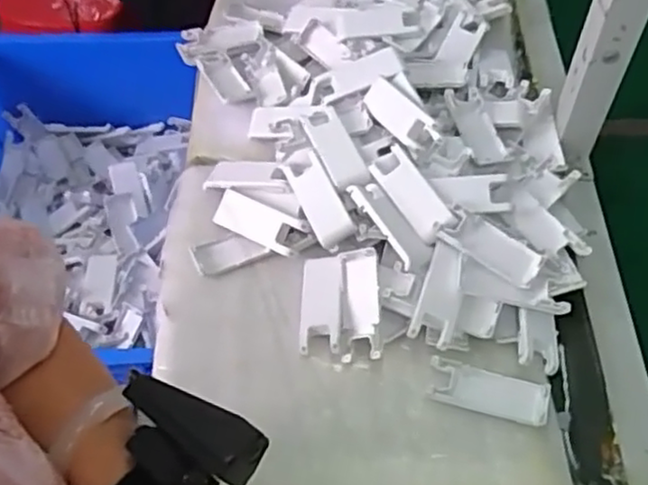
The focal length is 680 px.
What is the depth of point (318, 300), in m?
0.638
